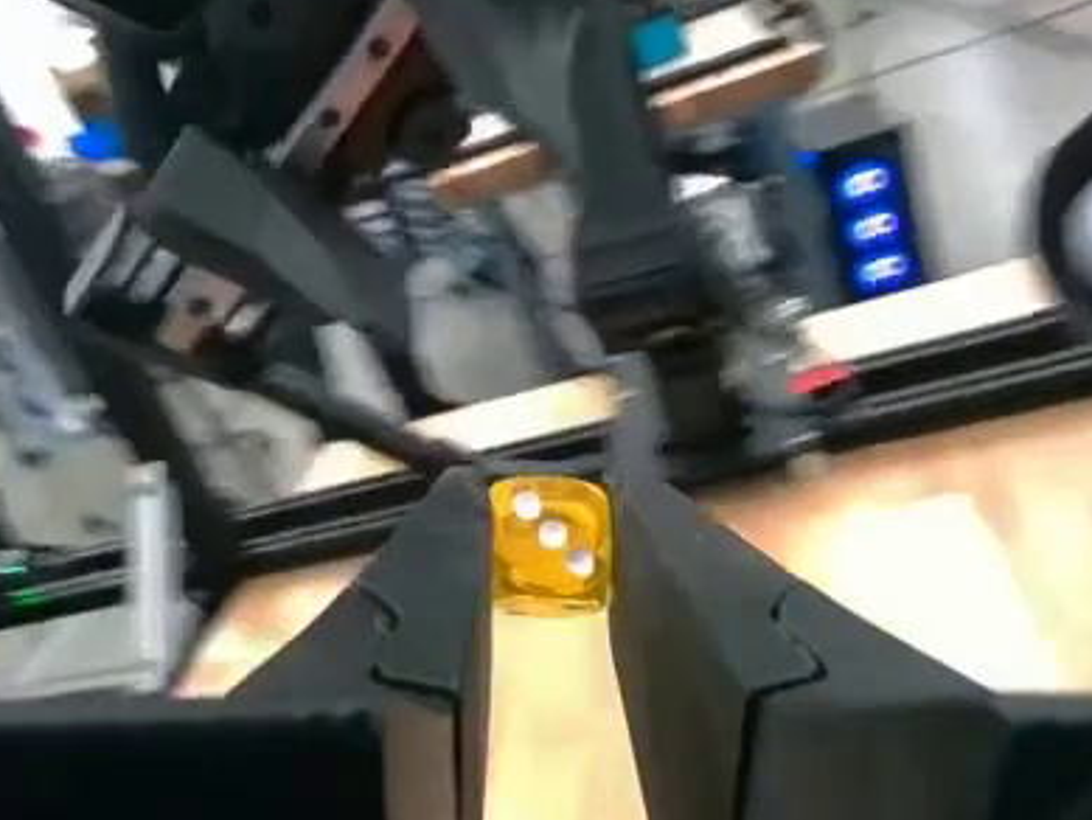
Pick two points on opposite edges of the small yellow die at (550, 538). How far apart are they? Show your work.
Actual span ≈ 1.4 cm
Opposite edges: (550, 475), (550, 613)
Span in pixels = 613 − 475 = 138 px
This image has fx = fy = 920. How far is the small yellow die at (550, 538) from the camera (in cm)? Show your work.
Distance from the camera = focal length × actual span / span in pixels = 920 × 1.4 / 138 = 9.3 cm
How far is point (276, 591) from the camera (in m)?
0.627
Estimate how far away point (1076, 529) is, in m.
0.407
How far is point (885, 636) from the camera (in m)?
0.067
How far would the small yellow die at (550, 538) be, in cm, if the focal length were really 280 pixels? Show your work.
Distance from the camera = focal length × actual span / span in pixels = 280 × 1.4 / 138 = 2.8 cm
